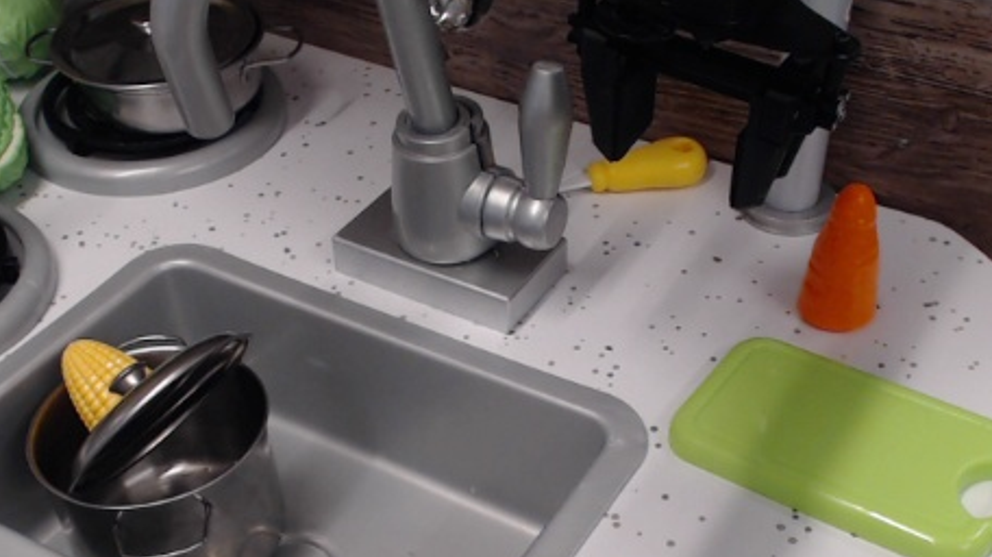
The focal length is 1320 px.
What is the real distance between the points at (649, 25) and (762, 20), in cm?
5.0
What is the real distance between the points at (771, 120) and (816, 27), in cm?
3.2
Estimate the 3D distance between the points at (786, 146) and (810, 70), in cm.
2.5
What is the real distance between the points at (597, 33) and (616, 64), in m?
0.012
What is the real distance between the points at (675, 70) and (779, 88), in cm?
4.2
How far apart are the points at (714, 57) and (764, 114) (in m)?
0.030
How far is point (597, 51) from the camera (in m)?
0.456
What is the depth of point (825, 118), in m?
0.433
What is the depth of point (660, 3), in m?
0.432
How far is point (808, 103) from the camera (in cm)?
43.3
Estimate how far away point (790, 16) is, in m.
0.430
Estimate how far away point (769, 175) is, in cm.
45.1
